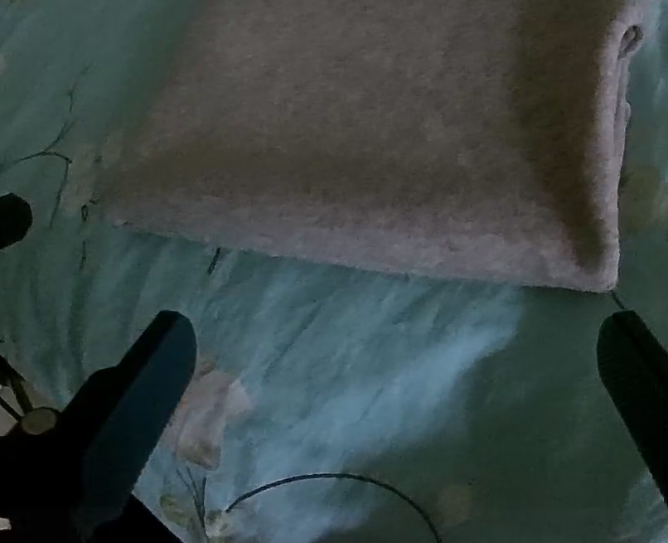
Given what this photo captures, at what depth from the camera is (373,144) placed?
0.19 meters

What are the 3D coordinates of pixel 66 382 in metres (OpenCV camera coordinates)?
(-0.128, 0.058, 0.219)

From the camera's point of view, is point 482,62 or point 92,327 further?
point 92,327

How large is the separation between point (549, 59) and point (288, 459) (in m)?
0.18

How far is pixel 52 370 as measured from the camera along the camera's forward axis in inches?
8.81

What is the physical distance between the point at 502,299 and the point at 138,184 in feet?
0.52

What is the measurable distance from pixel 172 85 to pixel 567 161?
0.585 ft

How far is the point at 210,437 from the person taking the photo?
195mm

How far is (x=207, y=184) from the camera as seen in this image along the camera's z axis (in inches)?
7.86

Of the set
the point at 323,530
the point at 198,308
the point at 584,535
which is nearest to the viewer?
the point at 584,535

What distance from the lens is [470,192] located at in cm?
17.0

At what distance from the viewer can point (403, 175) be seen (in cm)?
17.9

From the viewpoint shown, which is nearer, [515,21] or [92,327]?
[515,21]

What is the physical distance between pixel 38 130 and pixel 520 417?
1.083 ft

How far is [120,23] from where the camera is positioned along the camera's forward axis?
32.4 centimetres

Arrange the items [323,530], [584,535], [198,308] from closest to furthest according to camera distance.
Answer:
[584,535]
[323,530]
[198,308]

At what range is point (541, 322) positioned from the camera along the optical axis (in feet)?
0.57

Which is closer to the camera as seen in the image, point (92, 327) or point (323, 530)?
point (323, 530)

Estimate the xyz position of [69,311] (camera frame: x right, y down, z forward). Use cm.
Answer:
(-13.3, 2.5, 23.3)

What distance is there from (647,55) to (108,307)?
0.29 m

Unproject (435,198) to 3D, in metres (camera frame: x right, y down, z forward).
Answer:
(0.035, -0.025, 0.173)

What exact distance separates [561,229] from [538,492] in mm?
89

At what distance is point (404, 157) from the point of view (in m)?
0.18
